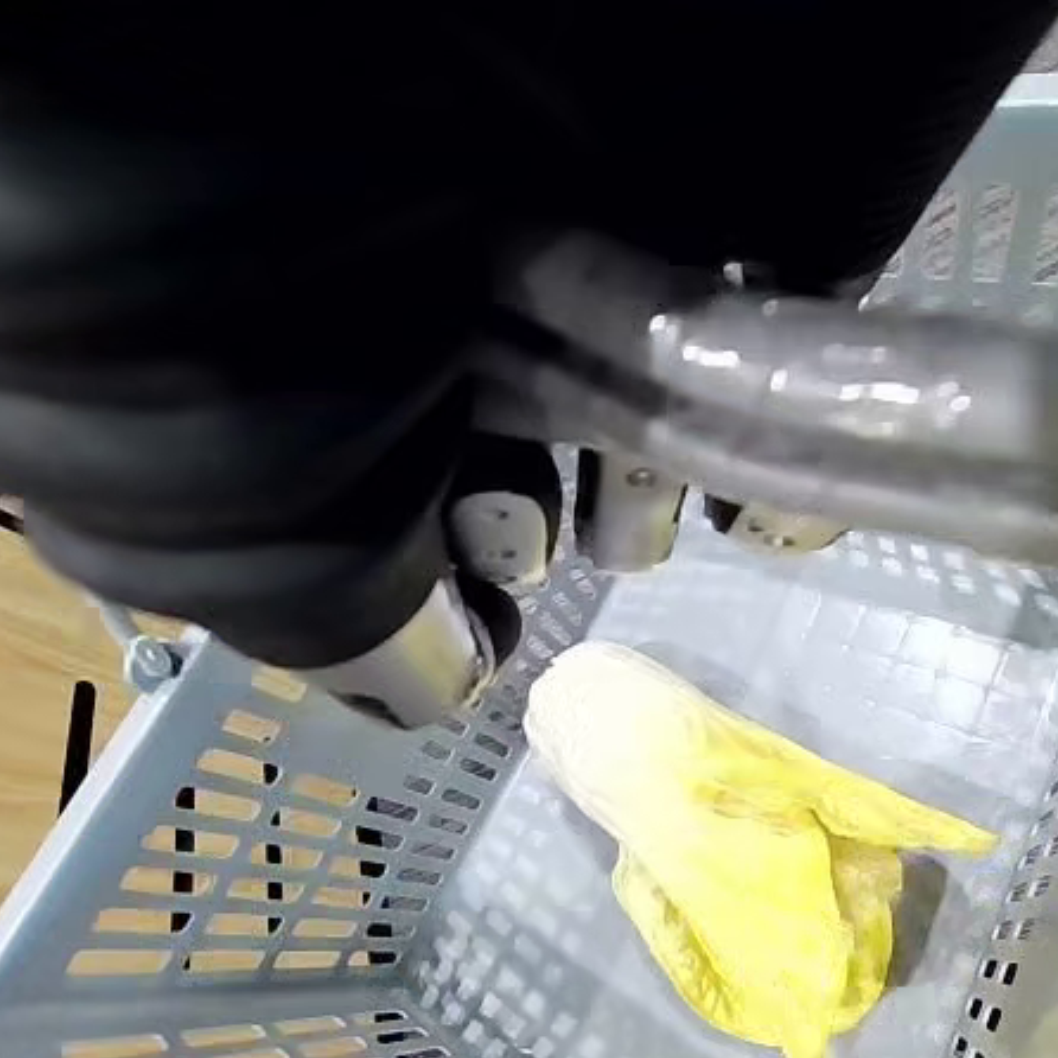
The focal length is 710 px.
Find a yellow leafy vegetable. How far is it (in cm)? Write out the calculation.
Location: (724, 876)
Endpoints: (661, 966), (778, 736)
Apparent span = sqrt((778 - 661)**2 + (966 - 736)**2) = 258 px
True span ~ 9.9 cm
Depth = focal length * true span / apparent span = 710 * 9.9 / 258 = 27.2 cm
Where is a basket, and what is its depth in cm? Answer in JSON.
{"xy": [297, 919], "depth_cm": 29.6}
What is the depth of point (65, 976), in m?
0.222
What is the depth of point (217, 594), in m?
0.066
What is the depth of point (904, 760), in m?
0.280
